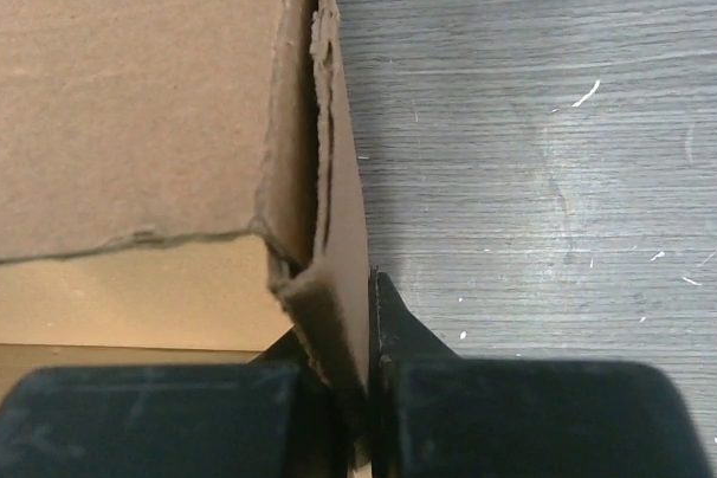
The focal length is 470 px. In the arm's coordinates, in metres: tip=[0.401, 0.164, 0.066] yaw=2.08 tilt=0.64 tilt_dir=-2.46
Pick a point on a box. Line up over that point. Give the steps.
Box: pixel (179, 215)
Where the gripper would land: (377, 233)
Gap right in the picture ≈ -0.012 m
Gap up in the picture ≈ 0.039 m
Picture right, in the arm's axes = (cos(yaw), sin(yaw)) = (cos(2.08), sin(2.08)) = (-0.487, 0.873)
Picture up, in the arm's axes = (-sin(yaw), cos(yaw)) = (-0.873, -0.487)
Move = gap right × picture right + gap up × picture up = -0.012 × (-0.487, 0.873) + 0.039 × (-0.873, -0.487) = (-0.028, -0.029) m
Goal = tip + move = (0.401, 0.164) + (-0.028, -0.029) = (0.373, 0.135) m
Distance to move = √((-0.028)² + (-0.029)²) = 0.040 m
Lined up to begin with (within 0.02 m)? 0.040 ≥ 0.02, so no
